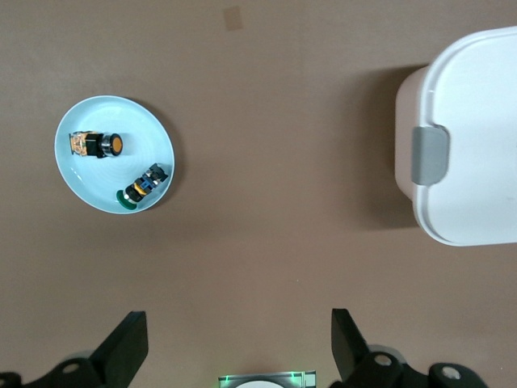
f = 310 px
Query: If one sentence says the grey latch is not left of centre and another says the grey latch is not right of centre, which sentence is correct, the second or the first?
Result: The first.
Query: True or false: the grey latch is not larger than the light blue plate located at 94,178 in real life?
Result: True.
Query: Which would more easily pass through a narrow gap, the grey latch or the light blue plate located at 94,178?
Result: The grey latch.
